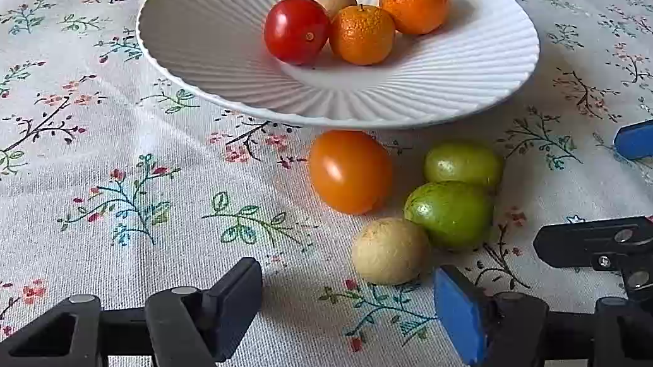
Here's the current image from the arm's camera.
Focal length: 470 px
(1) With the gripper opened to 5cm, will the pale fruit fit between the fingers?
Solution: yes
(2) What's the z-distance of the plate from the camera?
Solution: 25cm
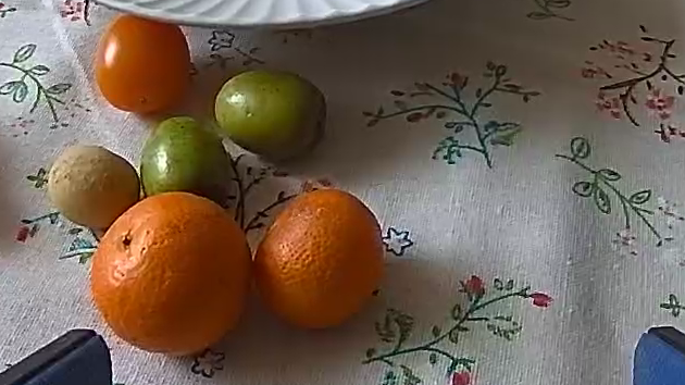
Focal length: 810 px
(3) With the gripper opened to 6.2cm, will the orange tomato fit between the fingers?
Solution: yes
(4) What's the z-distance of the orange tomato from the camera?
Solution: 25cm
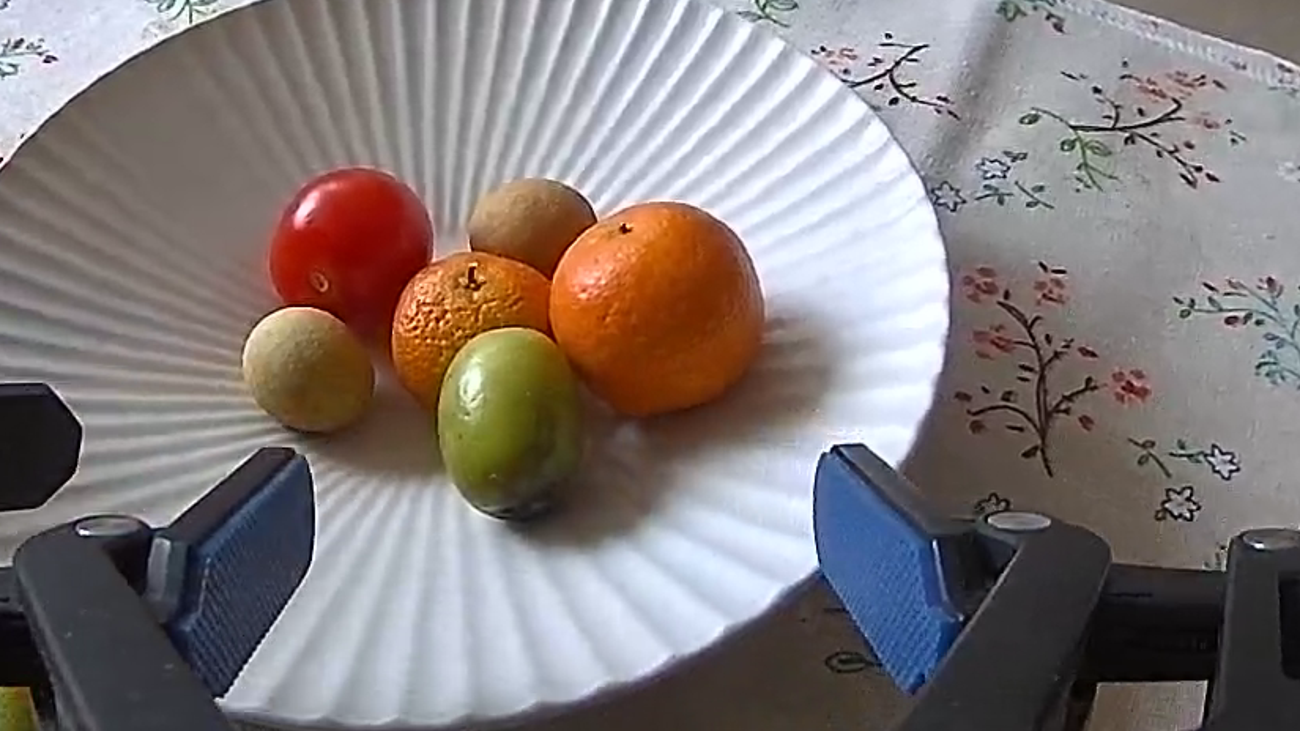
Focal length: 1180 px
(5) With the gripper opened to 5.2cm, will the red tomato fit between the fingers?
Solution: yes
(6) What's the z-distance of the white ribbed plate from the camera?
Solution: 28cm
